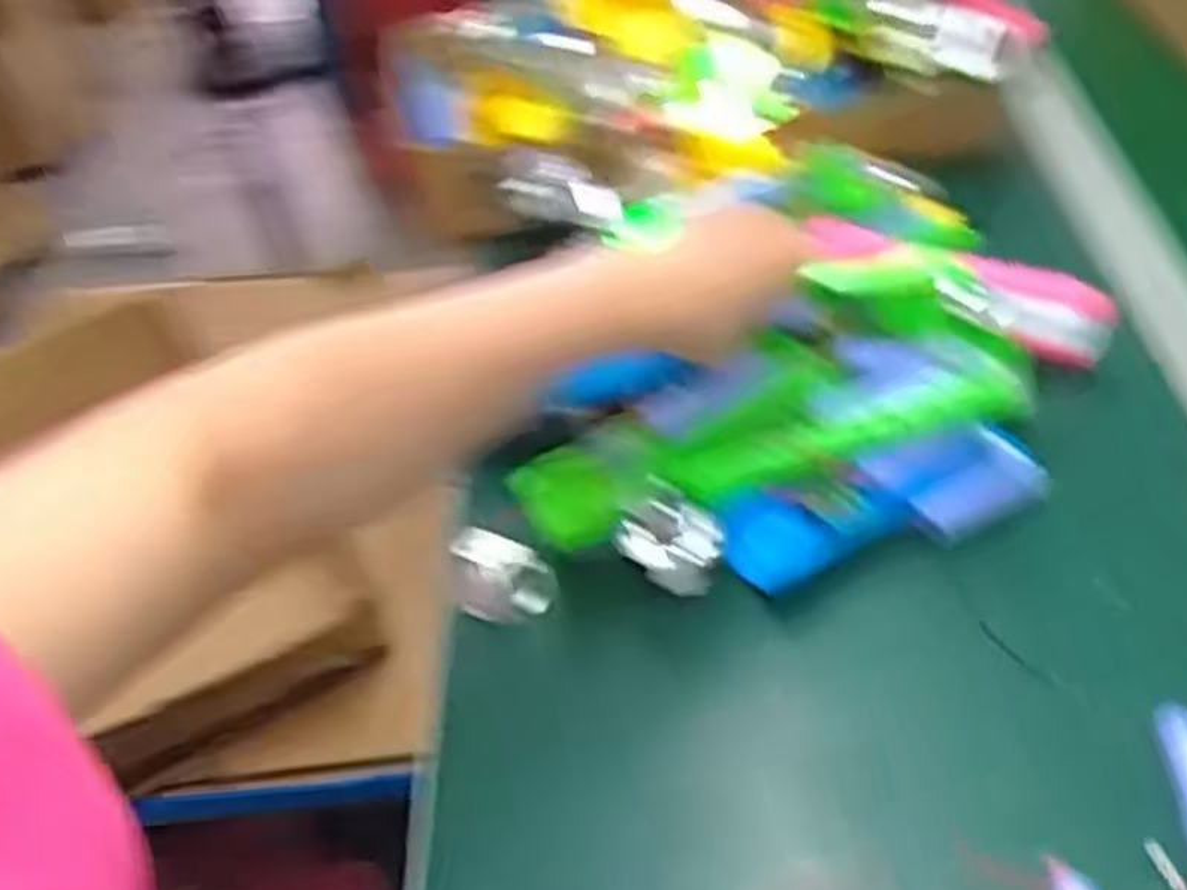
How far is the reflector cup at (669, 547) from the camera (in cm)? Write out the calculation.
Edge pixels: (615, 543), (724, 543)
Actual size ≈ 5.2 cm
Size in pixels = 724 - 615 = 109 px
Focal length ≈ 1200 px
Depth = focal length · actual size / size in pixels = 1200 · 5.2 / 109 = 57.2 cm
